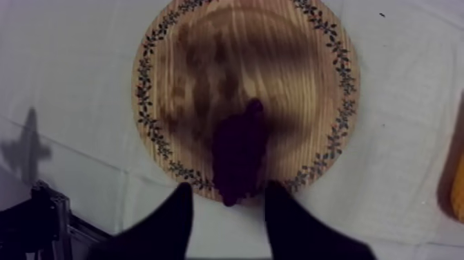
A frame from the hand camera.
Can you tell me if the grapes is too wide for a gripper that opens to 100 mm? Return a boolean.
False

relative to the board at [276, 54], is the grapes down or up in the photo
Down.

